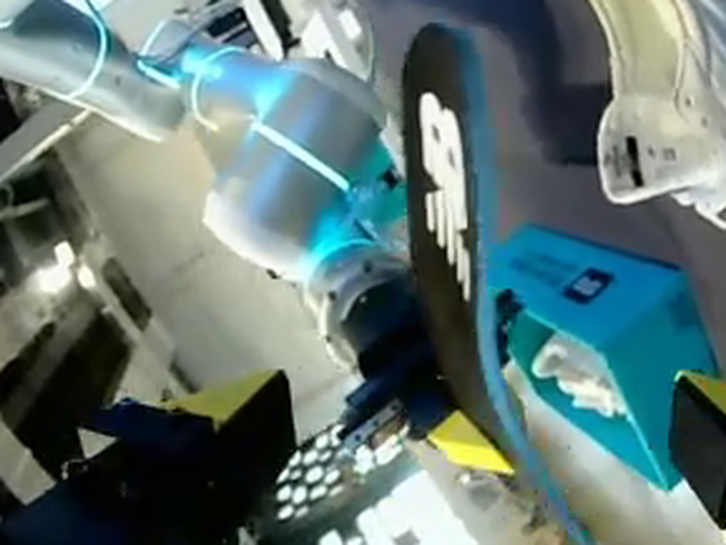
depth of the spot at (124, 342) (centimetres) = 699.4
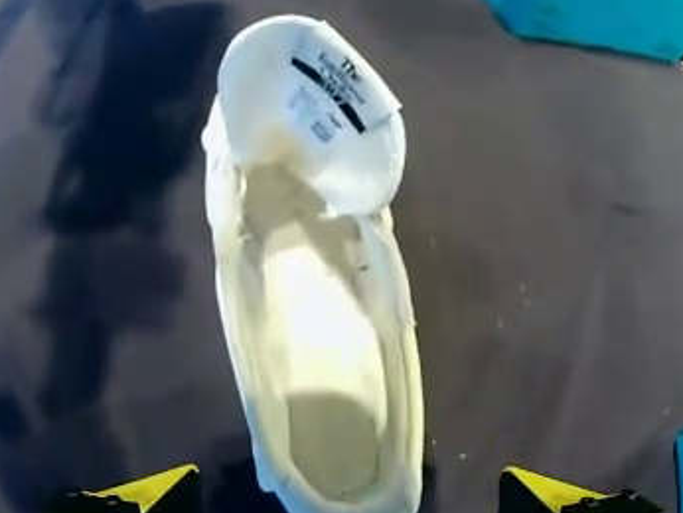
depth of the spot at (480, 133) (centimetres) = 30.9
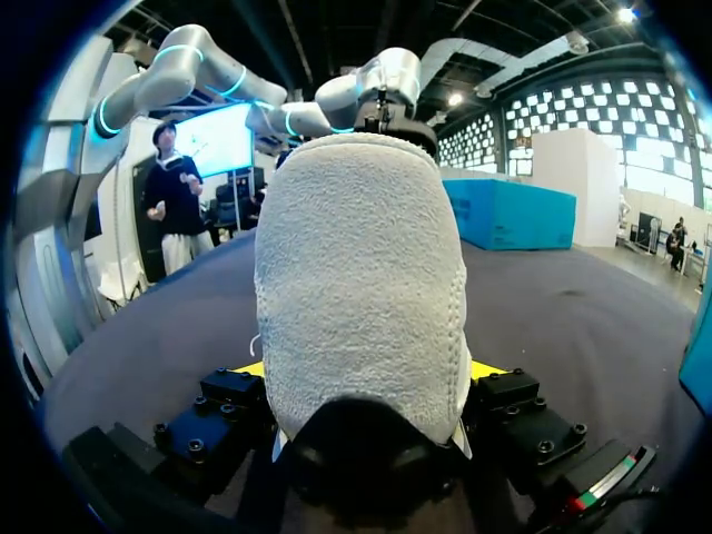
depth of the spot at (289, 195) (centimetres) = 6.6
